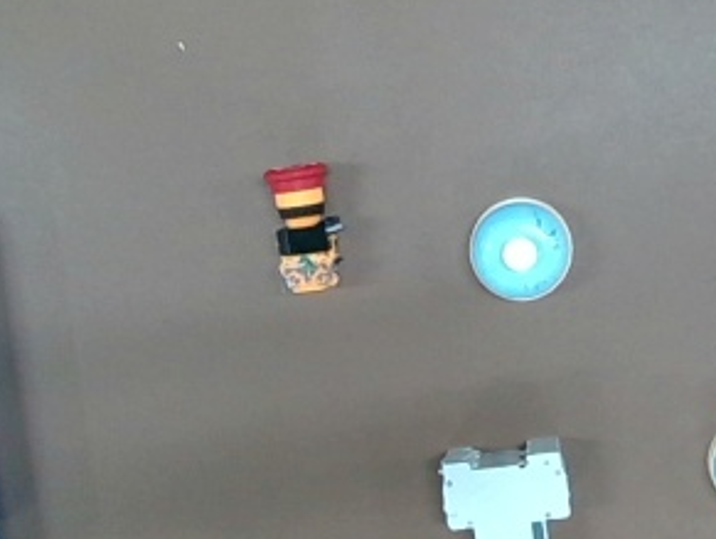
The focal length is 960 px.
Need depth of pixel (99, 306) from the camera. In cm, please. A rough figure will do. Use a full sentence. From where the picture was taken, pixel (99, 306) is about 65 cm away.
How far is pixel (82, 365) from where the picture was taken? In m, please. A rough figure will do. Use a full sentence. The distance from the camera to pixel (82, 365) is 0.66 m.
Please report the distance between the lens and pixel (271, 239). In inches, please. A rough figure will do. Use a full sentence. The distance from the camera to pixel (271, 239) is 25 in.
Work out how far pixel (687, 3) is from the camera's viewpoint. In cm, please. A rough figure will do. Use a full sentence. Along the camera's viewing axis, pixel (687, 3) is 56 cm out.
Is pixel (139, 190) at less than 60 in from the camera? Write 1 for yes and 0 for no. 1
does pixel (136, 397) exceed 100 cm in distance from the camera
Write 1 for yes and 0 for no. 0
